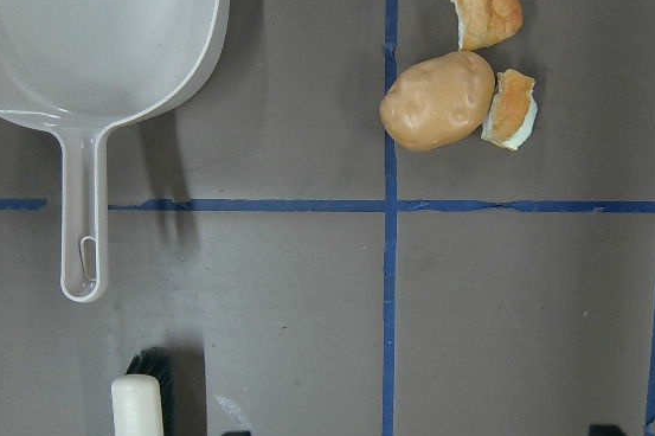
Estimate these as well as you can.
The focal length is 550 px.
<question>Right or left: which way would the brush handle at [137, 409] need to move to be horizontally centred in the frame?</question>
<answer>right</answer>
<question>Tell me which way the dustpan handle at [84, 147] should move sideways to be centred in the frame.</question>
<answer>right</answer>
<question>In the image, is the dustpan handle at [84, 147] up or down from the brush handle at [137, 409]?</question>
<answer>up</answer>
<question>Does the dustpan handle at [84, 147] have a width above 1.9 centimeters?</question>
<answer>yes</answer>
